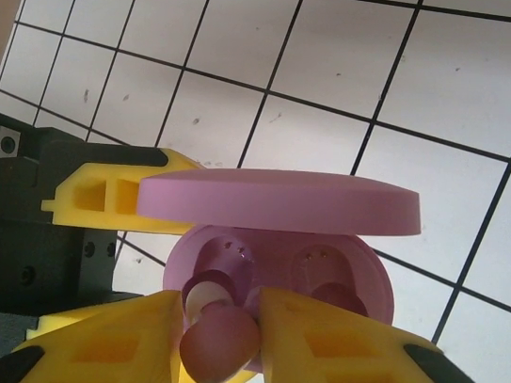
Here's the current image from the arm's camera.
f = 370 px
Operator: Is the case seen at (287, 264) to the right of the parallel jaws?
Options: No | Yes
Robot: Yes
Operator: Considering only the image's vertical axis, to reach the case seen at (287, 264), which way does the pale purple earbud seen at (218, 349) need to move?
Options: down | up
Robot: up
